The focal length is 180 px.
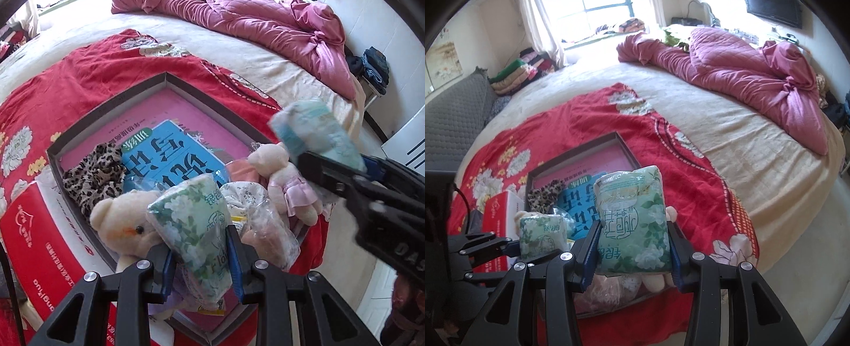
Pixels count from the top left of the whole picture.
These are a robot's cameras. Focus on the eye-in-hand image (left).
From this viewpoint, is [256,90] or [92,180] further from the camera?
[256,90]

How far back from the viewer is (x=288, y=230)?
5.86 inches

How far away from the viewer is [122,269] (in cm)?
9.4

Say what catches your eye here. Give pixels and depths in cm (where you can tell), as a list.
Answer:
- red floral blanket [68, 67]
- blue booklet [167, 155]: 22.0 cm
- floral tissue pack [196, 228]: 9.2 cm
- open box [135, 89]: 24.0 cm
- pink-dressed plush [289, 181]: 17.7 cm
- cream teddy bear [126, 222]: 9.9 cm

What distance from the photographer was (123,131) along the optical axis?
8.83 inches

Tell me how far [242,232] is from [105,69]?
1.245 ft

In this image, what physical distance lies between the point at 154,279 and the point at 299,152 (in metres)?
0.115

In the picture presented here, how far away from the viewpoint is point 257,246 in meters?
0.134

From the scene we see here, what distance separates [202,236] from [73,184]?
0.525 ft

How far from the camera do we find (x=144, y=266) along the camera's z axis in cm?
7.0

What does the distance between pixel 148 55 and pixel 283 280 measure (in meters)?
0.460

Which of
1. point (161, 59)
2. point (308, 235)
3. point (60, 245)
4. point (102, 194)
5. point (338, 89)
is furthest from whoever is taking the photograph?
point (338, 89)

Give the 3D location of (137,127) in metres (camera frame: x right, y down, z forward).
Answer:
(-0.105, -0.065, 0.231)

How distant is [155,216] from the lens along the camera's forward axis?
0.276 feet

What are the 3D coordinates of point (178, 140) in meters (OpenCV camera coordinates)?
(-0.045, -0.043, 0.233)

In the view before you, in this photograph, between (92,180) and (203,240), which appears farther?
(92,180)

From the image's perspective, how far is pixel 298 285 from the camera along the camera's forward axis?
6.2cm

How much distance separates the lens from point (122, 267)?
0.095 m
